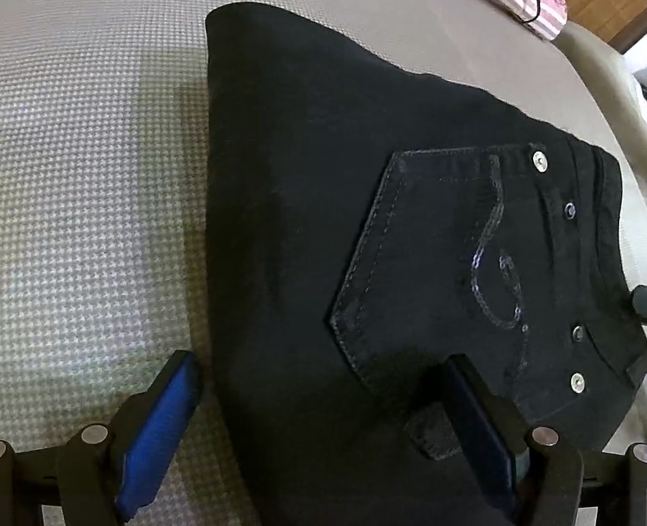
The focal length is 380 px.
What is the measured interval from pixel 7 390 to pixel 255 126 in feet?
0.391

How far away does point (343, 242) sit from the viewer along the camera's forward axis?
115mm

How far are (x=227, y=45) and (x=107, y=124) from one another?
0.058m

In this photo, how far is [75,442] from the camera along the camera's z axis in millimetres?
64

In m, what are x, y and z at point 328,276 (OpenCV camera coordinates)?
(0.001, 0.004, 0.113)

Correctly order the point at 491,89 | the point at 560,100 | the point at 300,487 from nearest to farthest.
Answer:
the point at 300,487
the point at 491,89
the point at 560,100

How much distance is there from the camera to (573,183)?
6.40 inches

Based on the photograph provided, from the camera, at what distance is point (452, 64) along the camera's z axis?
10.45 inches

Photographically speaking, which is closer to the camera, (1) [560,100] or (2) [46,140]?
(2) [46,140]

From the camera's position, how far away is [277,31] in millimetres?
116

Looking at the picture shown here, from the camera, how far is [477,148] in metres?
0.145

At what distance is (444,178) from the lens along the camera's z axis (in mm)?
135

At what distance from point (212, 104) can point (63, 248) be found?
2.81 inches

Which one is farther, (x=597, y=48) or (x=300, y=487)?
(x=597, y=48)

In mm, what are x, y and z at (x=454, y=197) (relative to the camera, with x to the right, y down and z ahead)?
(50, -25, 137)

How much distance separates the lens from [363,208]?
0.389 feet

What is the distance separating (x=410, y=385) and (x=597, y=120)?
0.571 meters

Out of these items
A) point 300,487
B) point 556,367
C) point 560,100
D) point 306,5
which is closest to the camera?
point 300,487

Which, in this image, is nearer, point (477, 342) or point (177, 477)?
point (177, 477)

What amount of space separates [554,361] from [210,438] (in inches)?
5.76

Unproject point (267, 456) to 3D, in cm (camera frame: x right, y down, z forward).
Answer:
(-1.6, 5.6, 9.8)

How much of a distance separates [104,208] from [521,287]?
0.164 metres

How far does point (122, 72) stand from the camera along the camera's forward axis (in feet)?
0.447
